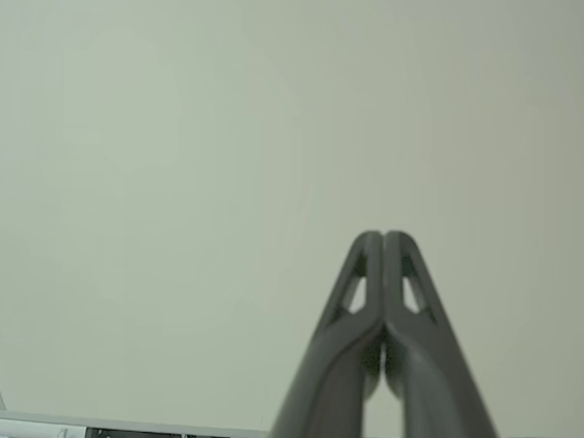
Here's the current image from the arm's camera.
The distance from the camera to the spot at pixel (203,86) is 0.744 meters.
Going straight from the spot at pixel (536,262) to the spot at pixel (173,164) covers 0.591 meters.
Comparing the spot at pixel (173,164) with the spot at pixel (177,352), the object at greater depth is the spot at pixel (177,352).
